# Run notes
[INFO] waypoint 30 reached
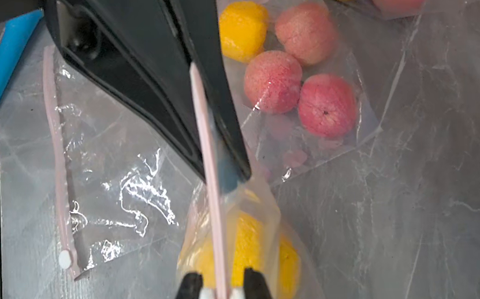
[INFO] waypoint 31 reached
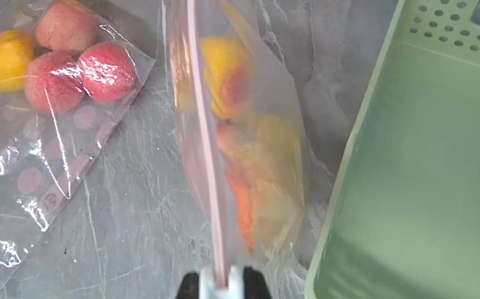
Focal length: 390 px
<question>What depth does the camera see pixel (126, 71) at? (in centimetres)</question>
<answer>~40.2 cm</answer>
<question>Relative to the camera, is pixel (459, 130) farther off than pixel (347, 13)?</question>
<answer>no</answer>
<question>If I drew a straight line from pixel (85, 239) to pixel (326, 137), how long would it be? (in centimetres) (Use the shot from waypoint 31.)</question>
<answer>~25.3 cm</answer>
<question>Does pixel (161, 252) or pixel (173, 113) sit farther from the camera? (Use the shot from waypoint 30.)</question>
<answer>pixel (161, 252)</answer>
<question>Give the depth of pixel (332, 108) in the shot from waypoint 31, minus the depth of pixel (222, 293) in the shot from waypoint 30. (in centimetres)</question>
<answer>32.0 cm</answer>
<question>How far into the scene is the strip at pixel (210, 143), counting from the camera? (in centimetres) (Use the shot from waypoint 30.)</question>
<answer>~10.1 cm</answer>
